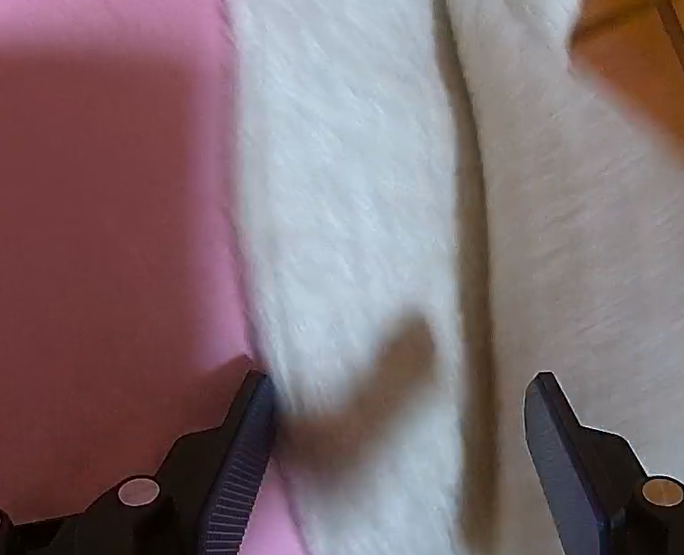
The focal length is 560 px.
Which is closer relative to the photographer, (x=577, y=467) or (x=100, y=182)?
(x=577, y=467)

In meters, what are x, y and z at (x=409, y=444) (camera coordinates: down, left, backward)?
(0.052, -0.020, -0.167)

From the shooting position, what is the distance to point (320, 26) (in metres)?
0.197

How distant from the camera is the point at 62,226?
0.369 ft

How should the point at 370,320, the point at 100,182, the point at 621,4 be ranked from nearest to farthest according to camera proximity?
the point at 100,182 → the point at 370,320 → the point at 621,4

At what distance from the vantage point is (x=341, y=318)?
0.167m

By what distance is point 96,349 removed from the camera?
0.369ft

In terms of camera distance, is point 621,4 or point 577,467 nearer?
point 577,467

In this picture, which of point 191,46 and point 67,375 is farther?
point 191,46

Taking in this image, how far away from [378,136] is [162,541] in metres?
0.160

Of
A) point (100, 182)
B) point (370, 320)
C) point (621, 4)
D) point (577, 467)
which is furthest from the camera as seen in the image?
point (621, 4)

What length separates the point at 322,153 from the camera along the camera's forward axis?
18.1 cm

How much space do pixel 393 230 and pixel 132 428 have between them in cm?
11.2

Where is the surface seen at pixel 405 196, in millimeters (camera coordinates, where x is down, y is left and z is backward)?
(-29, -23, -200)

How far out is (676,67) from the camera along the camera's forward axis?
1.852 ft

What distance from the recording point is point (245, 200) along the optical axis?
0.513ft

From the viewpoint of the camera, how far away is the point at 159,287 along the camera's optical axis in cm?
12.9

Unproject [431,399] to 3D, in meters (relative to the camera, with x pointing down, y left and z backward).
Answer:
(0.040, -0.029, -0.177)

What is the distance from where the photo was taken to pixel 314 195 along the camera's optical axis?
0.174 m

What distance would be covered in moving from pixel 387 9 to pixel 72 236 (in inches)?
7.02

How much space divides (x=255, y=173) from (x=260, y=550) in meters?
0.105

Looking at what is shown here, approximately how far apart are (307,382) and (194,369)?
0.115 feet
